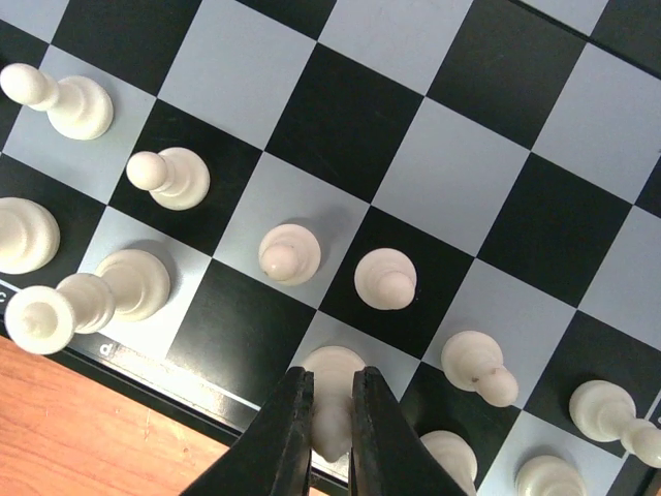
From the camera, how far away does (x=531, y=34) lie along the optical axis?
10.4 centimetres

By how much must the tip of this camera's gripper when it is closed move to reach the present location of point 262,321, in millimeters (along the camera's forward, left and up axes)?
(14, 20, 12)

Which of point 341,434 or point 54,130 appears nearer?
point 341,434

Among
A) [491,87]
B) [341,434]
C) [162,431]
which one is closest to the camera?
[341,434]

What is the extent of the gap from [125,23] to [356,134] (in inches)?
2.66

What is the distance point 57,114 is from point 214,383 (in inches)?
3.08

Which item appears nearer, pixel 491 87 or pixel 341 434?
pixel 341 434

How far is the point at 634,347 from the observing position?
11.0 cm

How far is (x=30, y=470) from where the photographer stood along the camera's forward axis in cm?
13.0

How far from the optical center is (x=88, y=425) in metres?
0.129

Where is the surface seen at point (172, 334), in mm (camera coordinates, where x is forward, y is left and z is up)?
(110, 43, -24)

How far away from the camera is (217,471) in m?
0.051

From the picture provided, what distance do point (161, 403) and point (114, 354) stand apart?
1.9 cm

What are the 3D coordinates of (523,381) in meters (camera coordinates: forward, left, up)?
(0.110, -0.053, -0.037)

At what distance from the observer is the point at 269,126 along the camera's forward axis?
0.106 m

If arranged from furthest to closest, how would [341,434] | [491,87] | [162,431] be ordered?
[162,431]
[491,87]
[341,434]

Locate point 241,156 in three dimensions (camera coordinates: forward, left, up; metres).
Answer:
(0.107, 0.023, 0.024)

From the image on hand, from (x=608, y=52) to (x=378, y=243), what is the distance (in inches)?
3.10

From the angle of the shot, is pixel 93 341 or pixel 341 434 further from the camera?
pixel 93 341

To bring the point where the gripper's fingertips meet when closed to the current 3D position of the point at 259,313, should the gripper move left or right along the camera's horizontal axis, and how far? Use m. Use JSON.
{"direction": "left", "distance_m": 0.020}

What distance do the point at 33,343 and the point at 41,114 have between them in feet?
0.222

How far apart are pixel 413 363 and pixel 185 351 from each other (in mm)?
62

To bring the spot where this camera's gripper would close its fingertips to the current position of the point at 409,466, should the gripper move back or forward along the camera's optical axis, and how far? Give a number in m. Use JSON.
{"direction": "back", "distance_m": 0.043}

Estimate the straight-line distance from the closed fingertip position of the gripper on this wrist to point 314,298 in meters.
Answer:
0.024

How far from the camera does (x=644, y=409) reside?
11.1 cm

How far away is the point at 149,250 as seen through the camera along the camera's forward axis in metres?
0.108

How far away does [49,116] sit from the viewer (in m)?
0.099
